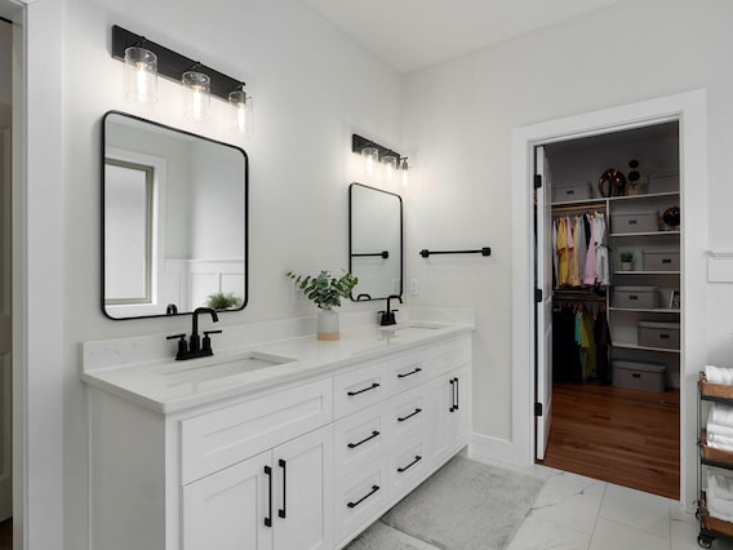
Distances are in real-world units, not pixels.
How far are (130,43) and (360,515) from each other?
7.11ft

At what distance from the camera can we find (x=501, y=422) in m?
2.74

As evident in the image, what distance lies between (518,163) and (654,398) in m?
3.02

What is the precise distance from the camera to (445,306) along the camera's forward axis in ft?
9.76

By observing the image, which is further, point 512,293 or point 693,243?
point 512,293

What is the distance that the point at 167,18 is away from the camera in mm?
1753

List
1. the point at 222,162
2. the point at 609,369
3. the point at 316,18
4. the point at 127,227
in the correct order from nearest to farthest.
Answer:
1. the point at 127,227
2. the point at 222,162
3. the point at 316,18
4. the point at 609,369

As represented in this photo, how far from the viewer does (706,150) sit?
2.05m

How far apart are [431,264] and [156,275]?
189cm

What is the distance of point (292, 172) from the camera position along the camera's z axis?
7.53ft

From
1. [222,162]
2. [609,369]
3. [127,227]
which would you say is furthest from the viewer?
[609,369]

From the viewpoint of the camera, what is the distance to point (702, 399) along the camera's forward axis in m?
1.87

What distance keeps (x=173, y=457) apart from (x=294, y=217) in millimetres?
1393

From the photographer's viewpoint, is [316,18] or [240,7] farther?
[316,18]

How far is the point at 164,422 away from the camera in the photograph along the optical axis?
3.87 ft

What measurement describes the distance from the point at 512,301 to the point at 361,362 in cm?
128

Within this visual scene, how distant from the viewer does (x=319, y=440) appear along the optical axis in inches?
64.6

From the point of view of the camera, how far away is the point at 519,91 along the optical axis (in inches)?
105

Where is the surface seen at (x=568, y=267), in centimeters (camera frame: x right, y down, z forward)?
(231, -8, 468)

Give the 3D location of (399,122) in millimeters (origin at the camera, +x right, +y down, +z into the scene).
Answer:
(256, -1173, 3181)

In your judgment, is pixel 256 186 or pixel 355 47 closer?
pixel 256 186

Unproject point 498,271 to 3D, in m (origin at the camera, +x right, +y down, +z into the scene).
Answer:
(0.88, -0.02, 2.74)

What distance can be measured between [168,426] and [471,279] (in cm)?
215
